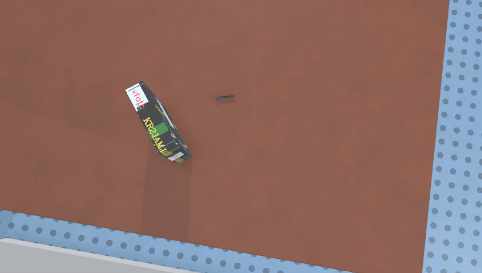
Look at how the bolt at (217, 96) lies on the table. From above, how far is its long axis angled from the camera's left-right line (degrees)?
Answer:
6
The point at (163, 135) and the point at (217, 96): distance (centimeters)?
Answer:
23
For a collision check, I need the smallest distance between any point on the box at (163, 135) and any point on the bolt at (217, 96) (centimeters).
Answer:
10
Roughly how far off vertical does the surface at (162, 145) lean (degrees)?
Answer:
90
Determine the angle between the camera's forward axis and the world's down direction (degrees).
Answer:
8
